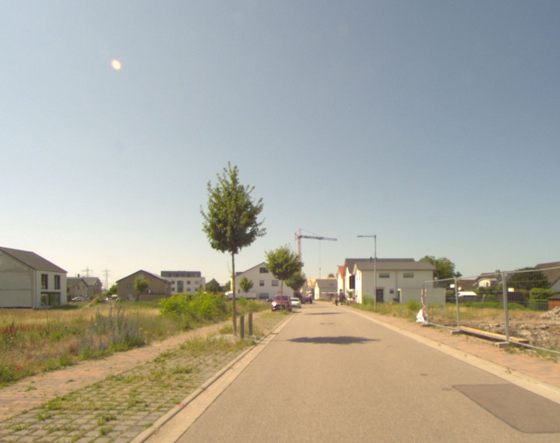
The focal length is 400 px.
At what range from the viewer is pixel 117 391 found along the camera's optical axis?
21.9ft

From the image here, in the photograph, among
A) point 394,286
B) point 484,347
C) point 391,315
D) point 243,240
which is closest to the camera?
point 484,347

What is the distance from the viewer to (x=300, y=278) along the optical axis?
6180 centimetres

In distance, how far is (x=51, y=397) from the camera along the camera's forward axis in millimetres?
6319

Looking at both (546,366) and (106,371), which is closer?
(546,366)

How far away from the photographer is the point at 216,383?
7286 millimetres

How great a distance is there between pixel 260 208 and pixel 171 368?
6768 millimetres

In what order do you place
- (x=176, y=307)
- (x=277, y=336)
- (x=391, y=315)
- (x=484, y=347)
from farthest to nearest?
1. (x=391, y=315)
2. (x=176, y=307)
3. (x=277, y=336)
4. (x=484, y=347)

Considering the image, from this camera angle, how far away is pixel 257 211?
14349 mm

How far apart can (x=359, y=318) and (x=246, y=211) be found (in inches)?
536

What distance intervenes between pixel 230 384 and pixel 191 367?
1595 mm

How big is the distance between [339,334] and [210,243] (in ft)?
20.3

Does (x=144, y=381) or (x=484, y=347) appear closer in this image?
(x=144, y=381)

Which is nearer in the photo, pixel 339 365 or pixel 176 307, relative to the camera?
pixel 339 365

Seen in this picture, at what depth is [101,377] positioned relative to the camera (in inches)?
304

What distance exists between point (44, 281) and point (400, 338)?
65.9 m

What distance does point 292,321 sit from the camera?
24.6 meters

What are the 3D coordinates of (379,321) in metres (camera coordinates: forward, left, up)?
(21.12, -5.58, -5.51)

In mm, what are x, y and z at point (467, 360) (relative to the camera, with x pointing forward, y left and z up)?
(8529, -4397, -3178)

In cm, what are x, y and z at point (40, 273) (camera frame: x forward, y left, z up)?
(6357, 3683, -820)

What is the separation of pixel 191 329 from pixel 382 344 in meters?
8.97

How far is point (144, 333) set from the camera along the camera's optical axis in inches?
516

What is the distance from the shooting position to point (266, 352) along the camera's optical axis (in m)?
11.3
